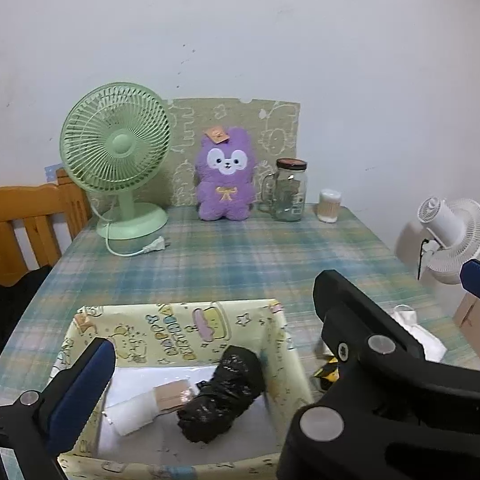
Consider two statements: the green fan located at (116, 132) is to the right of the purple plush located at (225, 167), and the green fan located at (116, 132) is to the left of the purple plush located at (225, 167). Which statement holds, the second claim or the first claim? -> the second claim
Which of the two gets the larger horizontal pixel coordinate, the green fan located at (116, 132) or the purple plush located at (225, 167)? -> the purple plush
